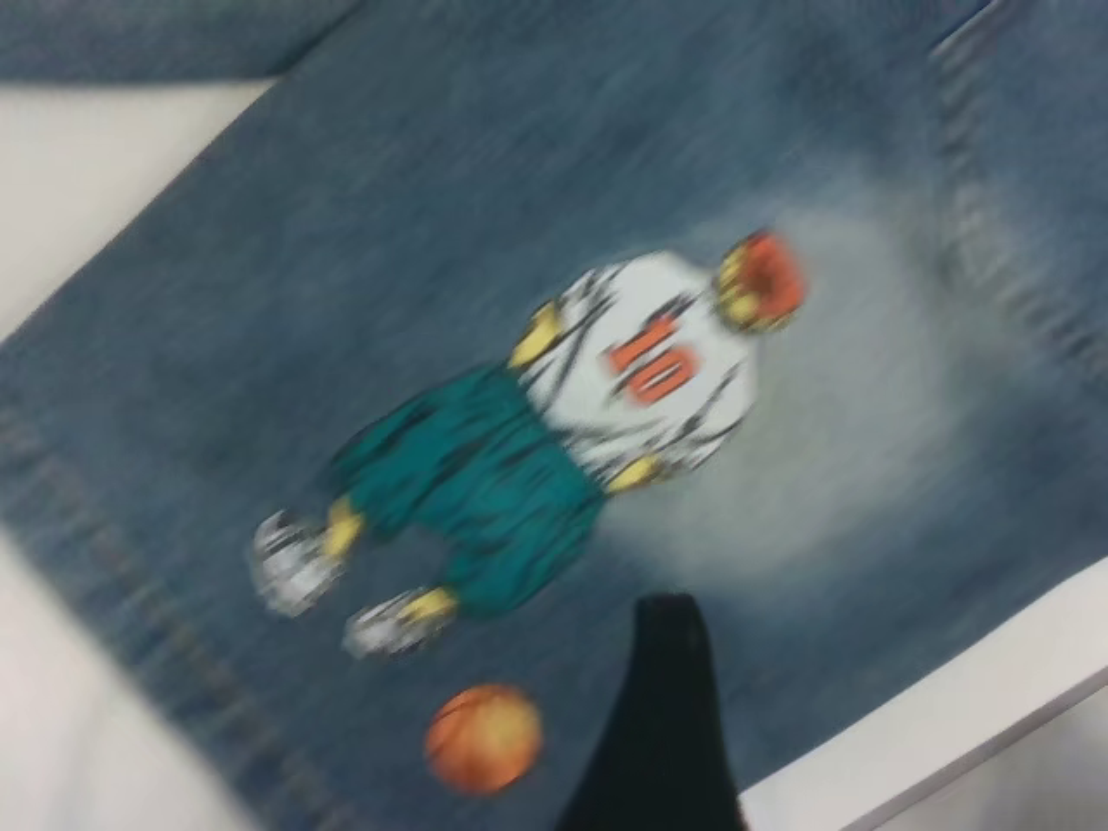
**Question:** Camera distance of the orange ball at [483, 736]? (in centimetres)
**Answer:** around 27.8 centimetres

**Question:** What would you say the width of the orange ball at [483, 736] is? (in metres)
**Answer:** around 0.031 metres

